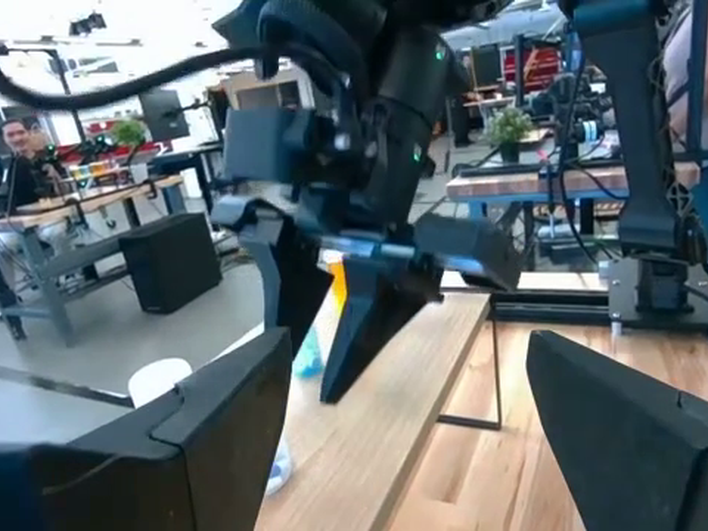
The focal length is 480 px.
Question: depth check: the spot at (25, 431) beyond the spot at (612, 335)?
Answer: Yes

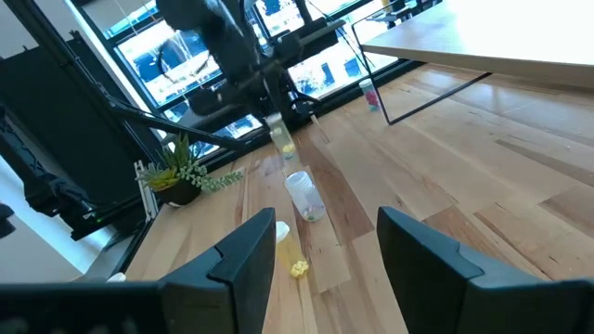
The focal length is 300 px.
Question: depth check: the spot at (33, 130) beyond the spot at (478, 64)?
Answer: Yes

